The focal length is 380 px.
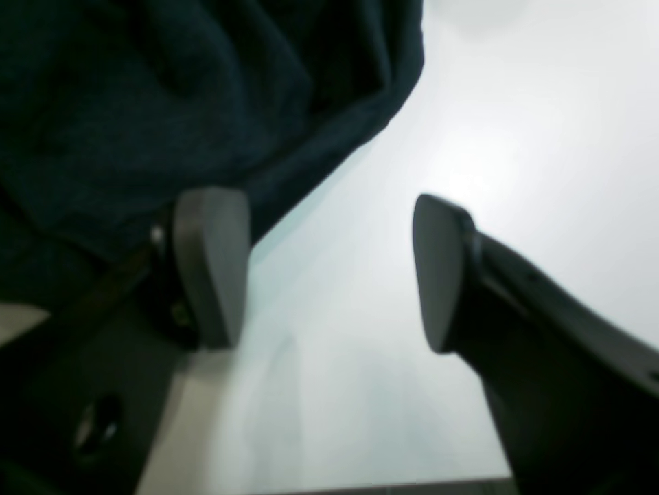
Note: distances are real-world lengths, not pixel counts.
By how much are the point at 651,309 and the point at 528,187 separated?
11.0 centimetres

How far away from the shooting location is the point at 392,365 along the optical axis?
0.19 m

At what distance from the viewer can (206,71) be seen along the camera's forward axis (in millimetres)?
170

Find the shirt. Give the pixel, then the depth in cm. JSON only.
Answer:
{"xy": [128, 102], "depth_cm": 16.8}

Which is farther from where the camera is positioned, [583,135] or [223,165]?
[583,135]

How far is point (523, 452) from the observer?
0.07 metres

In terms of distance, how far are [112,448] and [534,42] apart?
0.885ft

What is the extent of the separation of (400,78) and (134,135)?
129 mm

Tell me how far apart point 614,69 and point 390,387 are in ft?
0.77

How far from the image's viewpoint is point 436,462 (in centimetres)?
19.4

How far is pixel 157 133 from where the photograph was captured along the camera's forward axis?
6.22 inches

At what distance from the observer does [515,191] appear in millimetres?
210

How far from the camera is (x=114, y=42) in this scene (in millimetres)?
168

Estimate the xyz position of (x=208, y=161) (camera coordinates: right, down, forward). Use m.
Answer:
(-0.050, -0.035, 0.154)

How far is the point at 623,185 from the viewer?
22.7 cm

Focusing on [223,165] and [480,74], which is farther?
[480,74]

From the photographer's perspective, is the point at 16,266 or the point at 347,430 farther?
the point at 347,430

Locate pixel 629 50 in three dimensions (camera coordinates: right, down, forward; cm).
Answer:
(18.9, -12.4, 23.5)
